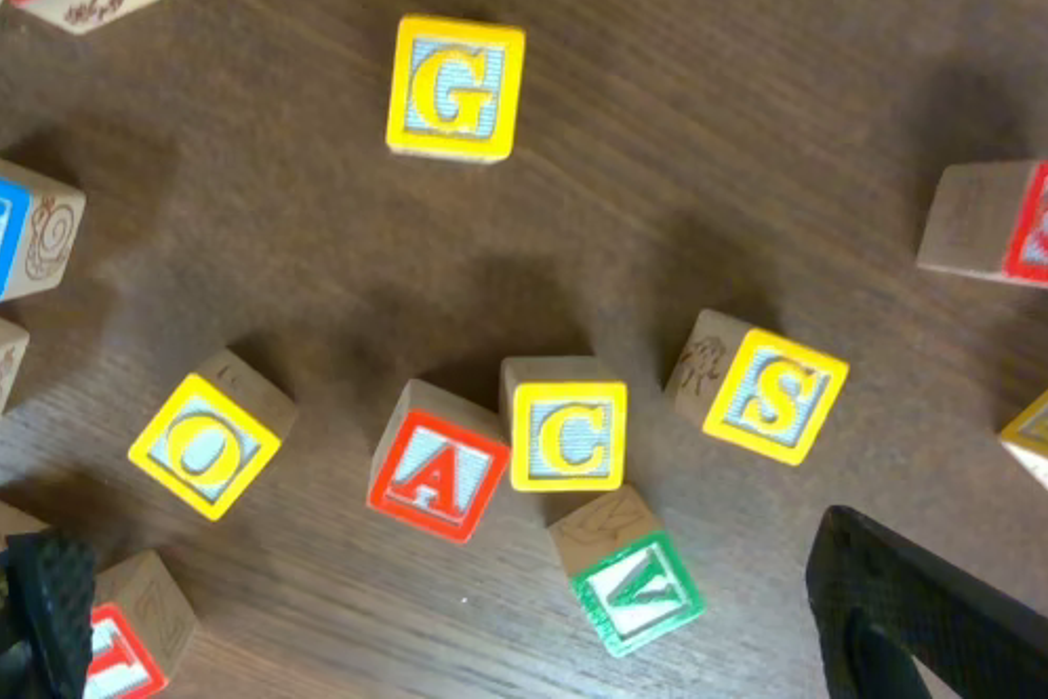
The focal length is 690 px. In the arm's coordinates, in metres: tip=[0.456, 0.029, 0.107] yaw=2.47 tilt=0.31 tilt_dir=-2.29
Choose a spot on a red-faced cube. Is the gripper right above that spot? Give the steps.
Red-faced cube: pixel (440, 457)
Where the gripper would land: (421, 398)
Error right in the image ~ 0.005 m
Error up in the image ~ -0.014 m
Image right, in the arm's axes = (cos(yaw), sin(yaw)) = (cos(2.47), sin(2.47)) = (-0.783, 0.622)
Image up, in the arm's axes = (-sin(yaw), cos(yaw)) = (-0.622, -0.783)
Move = error right * image right + error up * image up = 0.005 * (-0.783, 0.622) + (-0.014) * (-0.622, -0.783) = (0.005, 0.014) m
Goal = tip + move = (0.456, 0.029) + (0.005, 0.014) = (0.461, 0.043) m
Distance to move = sqrt(0.005**2 + 0.014**2) = 0.015 m
Lined up (within 0.02 m)? 0.015 < 0.02, so yes
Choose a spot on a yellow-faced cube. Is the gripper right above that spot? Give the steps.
Yellow-faced cube: pixel (459, 57)
Where the gripper would land: (421, 398)
Error right in the image ~ 0.008 m
Error up in the image ~ 0.085 m
Image right, in the arm's axes = (cos(yaw), sin(yaw)) = (cos(2.47), sin(2.47)) = (-0.783, 0.622)
Image up, in the arm's axes = (-sin(yaw), cos(yaw)) = (-0.622, -0.783)
Move = error right * image right + error up * image up = 0.008 * (-0.783, 0.622) + 0.085 * (-0.622, -0.783) = (-0.059, -0.062) m
Goal = tip + move = (0.456, 0.029) + (-0.059, -0.062) = (0.397, -0.033) m
Distance to move = sqrt((-0.059)**2 + (-0.062)**2) = 0.086 m
Lined up (within 0.02 m)? 0.086 >= 0.02, so no
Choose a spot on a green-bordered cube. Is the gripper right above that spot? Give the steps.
Green-bordered cube: pixel (623, 565)
Where the gripper would land: (421, 398)
Error right in the image ~ 0.055 m
Error up in the image ~ -0.045 m
Image right, in the arm's axes = (cos(yaw), sin(yaw)) = (cos(2.47), sin(2.47)) = (-0.783, 0.622)
Image up, in the arm's axes = (-sin(yaw), cos(yaw)) = (-0.622, -0.783)
Move = error right * image right + error up * image up = 0.055 * (-0.783, 0.622) + (-0.045) * (-0.622, -0.783) = (-0.015, 0.069) m
Goal = tip + move = (0.456, 0.029) + (-0.015, 0.069) = (0.441, 0.098) m
Distance to move = sqrt((-0.015)**2 + 0.069**2) = 0.071 m
Lined up (within 0.02 m)? 0.071 >= 0.02, so no
